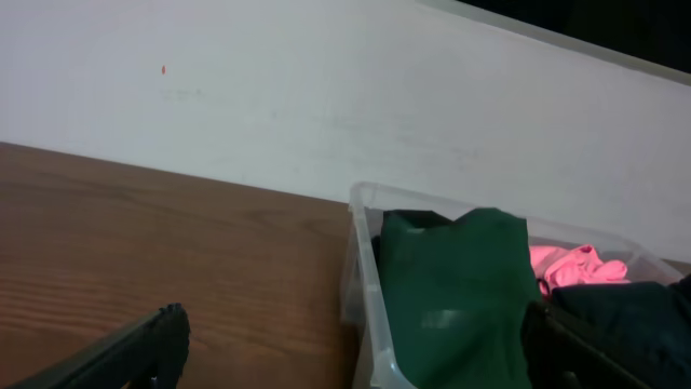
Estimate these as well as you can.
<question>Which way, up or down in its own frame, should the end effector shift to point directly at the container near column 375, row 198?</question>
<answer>down</answer>
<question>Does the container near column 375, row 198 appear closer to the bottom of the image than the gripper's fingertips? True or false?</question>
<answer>False.</answer>
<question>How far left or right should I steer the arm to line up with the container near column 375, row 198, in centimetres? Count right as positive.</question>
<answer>3.1</answer>
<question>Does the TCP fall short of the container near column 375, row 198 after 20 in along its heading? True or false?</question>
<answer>False.</answer>
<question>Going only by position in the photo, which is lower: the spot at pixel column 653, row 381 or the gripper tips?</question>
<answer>The spot at pixel column 653, row 381.</answer>
